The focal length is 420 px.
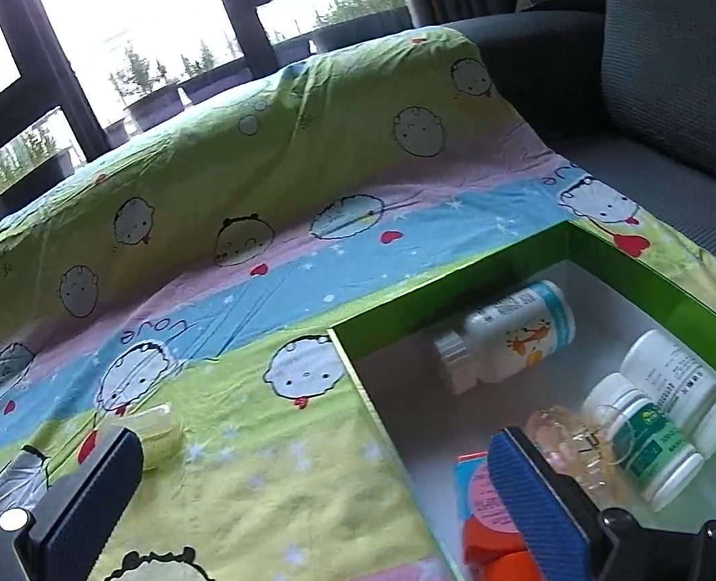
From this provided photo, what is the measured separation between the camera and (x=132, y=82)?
1071mm

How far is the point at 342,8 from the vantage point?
1136 millimetres

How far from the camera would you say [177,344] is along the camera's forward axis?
424mm

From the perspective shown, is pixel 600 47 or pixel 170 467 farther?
pixel 600 47

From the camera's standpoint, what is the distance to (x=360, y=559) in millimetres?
203

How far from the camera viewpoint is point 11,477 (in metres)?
0.31

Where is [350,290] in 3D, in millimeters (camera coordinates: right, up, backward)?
(-7, 0, -411)

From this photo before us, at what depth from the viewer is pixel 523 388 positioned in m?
0.27

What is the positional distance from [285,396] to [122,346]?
264 mm

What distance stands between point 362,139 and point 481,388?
16.56 inches

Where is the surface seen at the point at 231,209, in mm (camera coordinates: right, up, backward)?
(-184, 121, -583)

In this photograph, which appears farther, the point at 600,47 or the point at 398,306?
the point at 600,47

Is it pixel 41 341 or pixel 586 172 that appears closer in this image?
pixel 586 172

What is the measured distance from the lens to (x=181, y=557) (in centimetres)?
22.4

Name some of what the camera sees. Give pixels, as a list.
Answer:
- clear amber bottle (581, 452)

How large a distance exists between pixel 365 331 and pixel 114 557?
0.26 m

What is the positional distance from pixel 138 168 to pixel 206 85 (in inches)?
30.67

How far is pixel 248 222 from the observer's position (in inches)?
23.16
